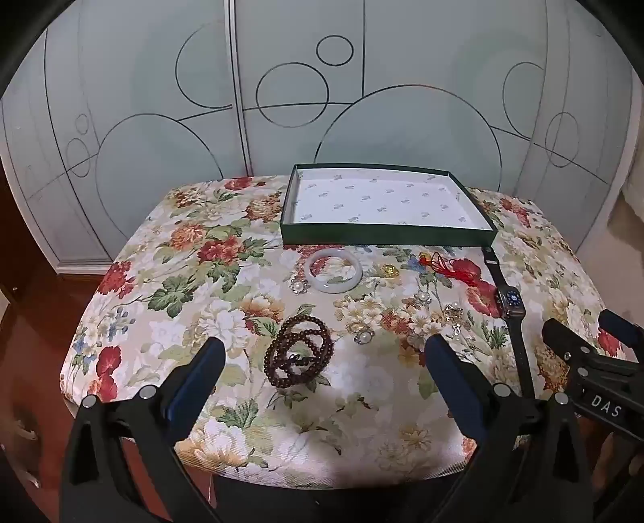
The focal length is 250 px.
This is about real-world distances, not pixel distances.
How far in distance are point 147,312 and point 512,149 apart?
816mm

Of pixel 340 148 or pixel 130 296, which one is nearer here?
pixel 130 296

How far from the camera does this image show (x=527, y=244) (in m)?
0.348

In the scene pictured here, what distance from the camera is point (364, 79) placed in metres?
0.374

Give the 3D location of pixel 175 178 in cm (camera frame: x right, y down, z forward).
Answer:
(-39.1, -24.2, 52.6)

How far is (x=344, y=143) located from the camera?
0.482m

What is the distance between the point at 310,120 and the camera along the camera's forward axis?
44.5 centimetres

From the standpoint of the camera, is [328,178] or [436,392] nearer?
[436,392]

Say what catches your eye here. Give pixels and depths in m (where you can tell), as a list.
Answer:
- brown bead bracelet (298, 349)
- shallow green box (387, 237): 0.323 m
- floral cloth (193, 257): 0.321 m
- pearl earring (298, 286): 0.279 m
- frosted panel wall (161, 80)
- white bangle (333, 269)

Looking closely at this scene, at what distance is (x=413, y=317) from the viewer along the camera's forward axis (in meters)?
0.253

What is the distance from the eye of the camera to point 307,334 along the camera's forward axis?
0.240 metres

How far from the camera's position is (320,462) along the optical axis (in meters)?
0.155

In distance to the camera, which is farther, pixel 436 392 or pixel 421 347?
pixel 421 347

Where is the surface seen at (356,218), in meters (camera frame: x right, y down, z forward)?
(0.048, -0.081, 0.377)

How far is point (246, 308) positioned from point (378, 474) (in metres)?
0.215

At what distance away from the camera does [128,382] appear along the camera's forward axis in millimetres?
187

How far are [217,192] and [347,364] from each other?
42.1 centimetres

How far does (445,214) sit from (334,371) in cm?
33.3
